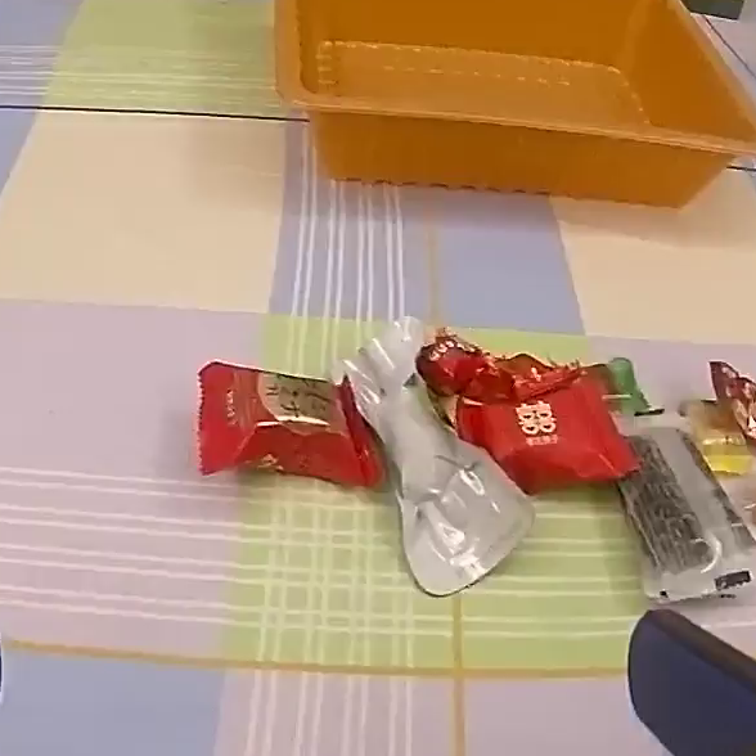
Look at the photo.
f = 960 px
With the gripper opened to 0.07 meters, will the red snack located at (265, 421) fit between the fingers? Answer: yep
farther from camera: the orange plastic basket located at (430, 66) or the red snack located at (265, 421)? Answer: I'd go with the orange plastic basket.
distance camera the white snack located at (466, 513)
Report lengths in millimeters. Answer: Its depth is about 333 millimeters.
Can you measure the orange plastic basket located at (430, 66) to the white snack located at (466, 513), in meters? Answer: I get 0.37 meters.
